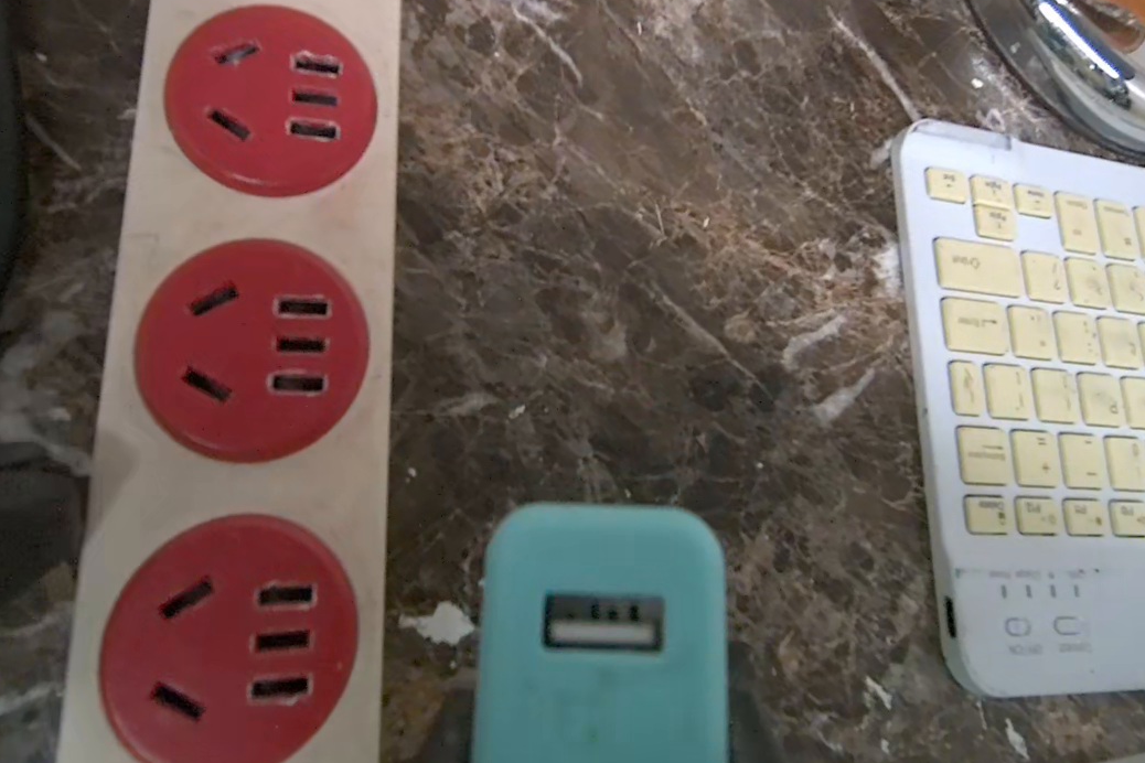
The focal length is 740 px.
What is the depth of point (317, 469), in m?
0.126
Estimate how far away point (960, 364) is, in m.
0.204
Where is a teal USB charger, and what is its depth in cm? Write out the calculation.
Pixel: (602, 734)
Endpoints: (473, 738), (727, 738)
Apparent size = 727 - 473 = 254 px
Actual size ≈ 2.5 cm
Depth = focal length × actual size / apparent size = 740 × 2.5 / 254 = 7.3 cm
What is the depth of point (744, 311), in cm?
19.4
